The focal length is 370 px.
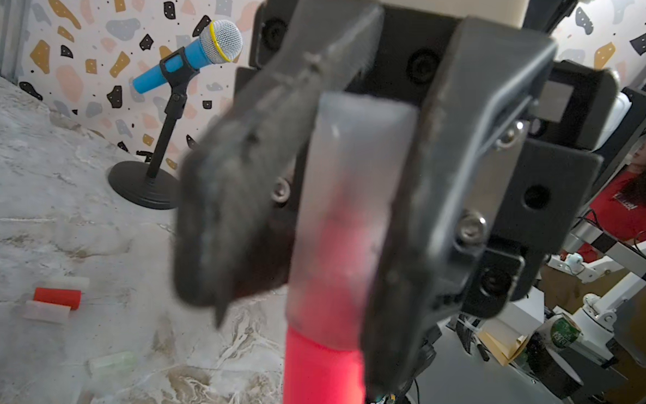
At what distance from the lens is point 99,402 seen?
0.995 feet

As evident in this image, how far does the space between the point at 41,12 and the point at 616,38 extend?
97.0 centimetres

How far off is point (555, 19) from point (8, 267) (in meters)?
0.483

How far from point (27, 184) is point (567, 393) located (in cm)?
100.5

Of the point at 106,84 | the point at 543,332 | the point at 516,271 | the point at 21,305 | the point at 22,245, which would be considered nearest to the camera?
the point at 516,271

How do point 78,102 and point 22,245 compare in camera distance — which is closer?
point 22,245

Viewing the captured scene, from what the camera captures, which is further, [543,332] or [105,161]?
[543,332]

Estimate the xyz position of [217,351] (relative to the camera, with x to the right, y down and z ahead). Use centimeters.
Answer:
(-12.1, 16.1, 41.1)

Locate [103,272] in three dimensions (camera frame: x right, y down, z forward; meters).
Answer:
(-0.255, 0.078, 0.418)

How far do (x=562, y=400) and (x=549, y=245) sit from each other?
0.880m

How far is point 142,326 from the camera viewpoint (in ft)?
1.267

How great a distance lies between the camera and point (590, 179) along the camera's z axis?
0.310 ft

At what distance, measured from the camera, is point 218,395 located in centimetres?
36.7

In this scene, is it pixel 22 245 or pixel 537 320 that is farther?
pixel 537 320

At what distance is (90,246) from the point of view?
43.9cm

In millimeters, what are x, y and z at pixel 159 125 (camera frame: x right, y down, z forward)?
(-323, -138, 723)

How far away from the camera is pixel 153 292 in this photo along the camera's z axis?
43.2 centimetres

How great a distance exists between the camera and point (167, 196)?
1.940 feet

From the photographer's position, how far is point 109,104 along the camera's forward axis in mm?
717

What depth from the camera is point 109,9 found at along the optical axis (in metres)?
0.658

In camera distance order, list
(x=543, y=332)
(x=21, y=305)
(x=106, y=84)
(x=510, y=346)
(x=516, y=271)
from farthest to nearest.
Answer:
(x=543, y=332) > (x=510, y=346) > (x=106, y=84) > (x=21, y=305) > (x=516, y=271)

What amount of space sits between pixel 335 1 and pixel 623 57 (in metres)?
0.722

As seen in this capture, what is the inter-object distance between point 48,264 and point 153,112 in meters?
0.400
